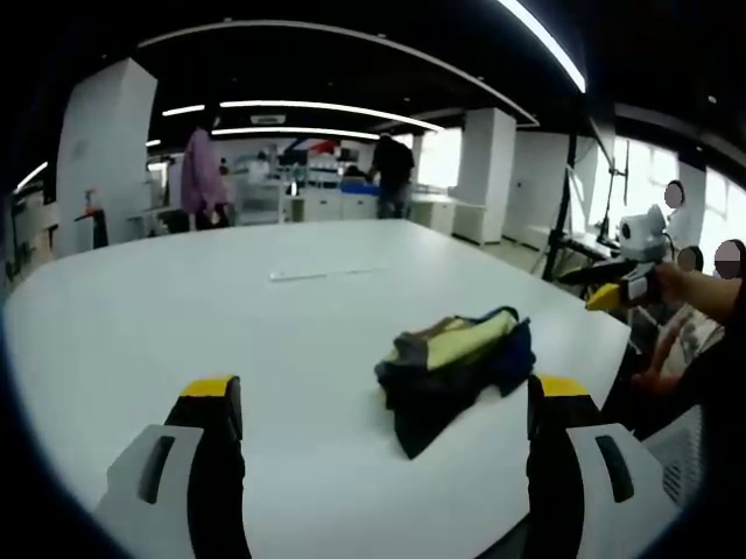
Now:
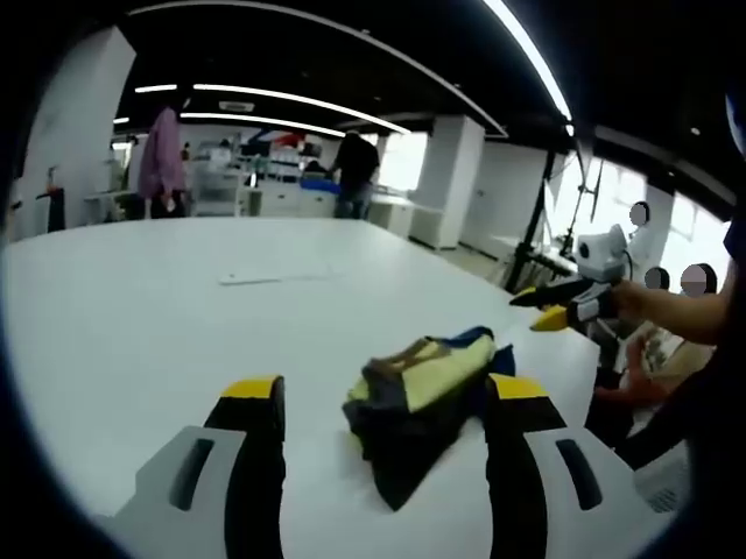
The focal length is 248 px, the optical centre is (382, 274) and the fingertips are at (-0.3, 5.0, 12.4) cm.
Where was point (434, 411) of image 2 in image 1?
[450, 371]
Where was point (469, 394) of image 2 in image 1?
[486, 362]
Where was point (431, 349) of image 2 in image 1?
[456, 324]
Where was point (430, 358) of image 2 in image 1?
[453, 329]
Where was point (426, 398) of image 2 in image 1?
[443, 359]
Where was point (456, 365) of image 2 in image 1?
[473, 334]
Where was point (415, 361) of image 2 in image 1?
[439, 332]
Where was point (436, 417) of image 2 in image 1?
[453, 378]
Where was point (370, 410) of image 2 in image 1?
[392, 366]
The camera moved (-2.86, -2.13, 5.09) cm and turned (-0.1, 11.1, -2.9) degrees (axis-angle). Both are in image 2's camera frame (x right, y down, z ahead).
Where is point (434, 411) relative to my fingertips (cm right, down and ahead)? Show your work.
Same point in image 1: (450, 371)
Lens distortion: too large to triangulate
Depth by eye ≈ 20.3 cm
Right of the camera ≈ 4.8 cm
Down from the camera ≈ 12.8 cm
Offset = (right, down, depth) - fingertips = (4.8, 12.8, 20.3) - (-0.3, 5.0, 12.4) = (5.1, 7.8, 7.9) cm
If I closed now, would that point be between the fingertips? no
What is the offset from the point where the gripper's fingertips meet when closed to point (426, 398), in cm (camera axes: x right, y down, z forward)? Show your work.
Same point in image 1: (443, 359)
Lens distortion: too large to triangulate
Depth by eye ≈ 20.3 cm
Right of the camera ≈ 3.9 cm
Down from the camera ≈ 11.3 cm
Offset = (right, down, depth) - fingertips = (3.9, 11.3, 20.3) - (-0.3, 5.0, 12.4) = (4.2, 6.3, 7.9) cm
If I closed now, would that point be between the fingertips? no
